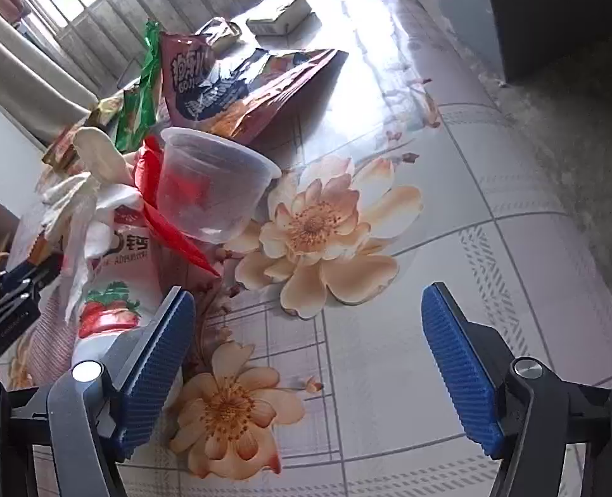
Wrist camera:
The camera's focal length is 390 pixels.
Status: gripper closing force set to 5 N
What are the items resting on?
A table with a floral cover.

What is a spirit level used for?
A spirit level is used to check whether a surface is perfectly horizontal or vertical.

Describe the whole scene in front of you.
My open gripper, with its ridged blue pads, is above a table with a flower-patterned cover. On the left are a clear plastic tub, a bottle with a strawberry picture, and several colourful packets. Bright light reflects off the far part of the table, and the right side of the cover is mostly clear.

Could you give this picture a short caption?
A gripper with blue pads is open over a flowery tablecloth, beside a cluster of snack packets, a bottle and a clear plastic tub.

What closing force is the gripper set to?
The gripper's closing force is set to 5 N.

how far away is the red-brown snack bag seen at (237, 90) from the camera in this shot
0.37 m

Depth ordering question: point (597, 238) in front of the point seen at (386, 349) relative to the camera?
no

